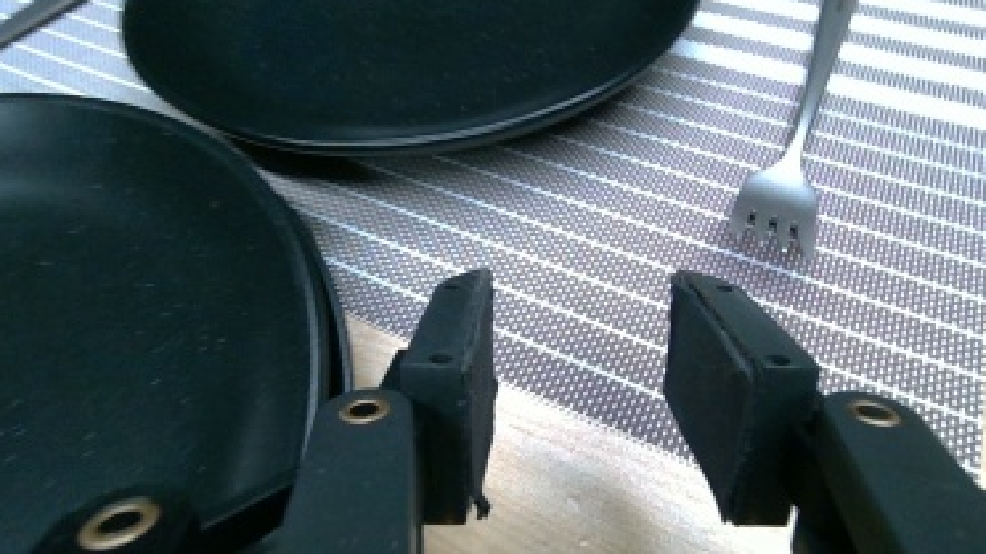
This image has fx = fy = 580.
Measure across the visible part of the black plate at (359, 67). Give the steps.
Physical span ≈ 15.8 cm
Edge pixels: (136, 68), (645, 68)
Span in the image = 645 - 136 = 509 px
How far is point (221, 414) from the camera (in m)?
0.12
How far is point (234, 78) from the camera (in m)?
0.20
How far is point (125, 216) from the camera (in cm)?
15.1
